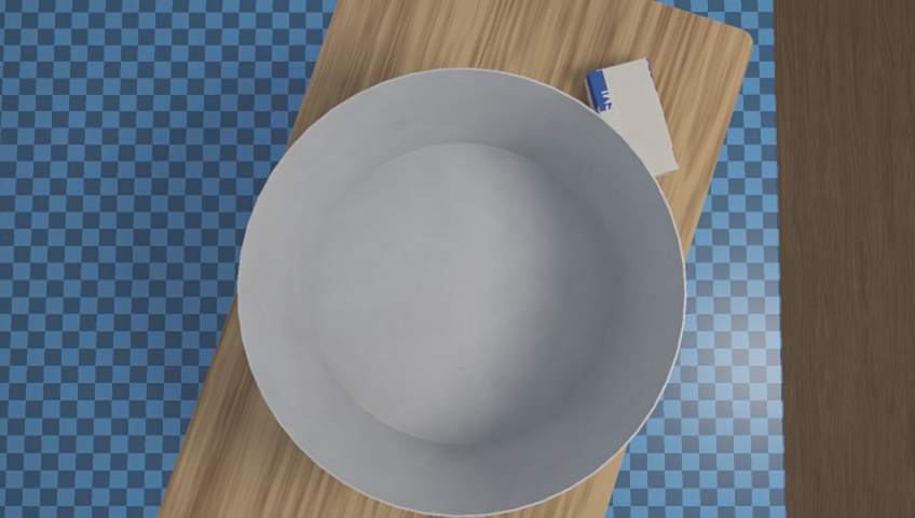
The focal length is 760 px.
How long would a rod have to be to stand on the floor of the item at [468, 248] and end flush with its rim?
0.11 meters
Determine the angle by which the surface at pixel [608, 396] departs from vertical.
9°
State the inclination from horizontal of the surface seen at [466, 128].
81°
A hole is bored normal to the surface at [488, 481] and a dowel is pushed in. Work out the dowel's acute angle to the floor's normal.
81°
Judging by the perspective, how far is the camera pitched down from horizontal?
87°
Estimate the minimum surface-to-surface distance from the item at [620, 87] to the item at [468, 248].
0.02 meters
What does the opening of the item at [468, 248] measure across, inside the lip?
0.25 meters
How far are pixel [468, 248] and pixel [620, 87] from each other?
0.15 meters
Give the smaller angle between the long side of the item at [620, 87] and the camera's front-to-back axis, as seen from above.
14°
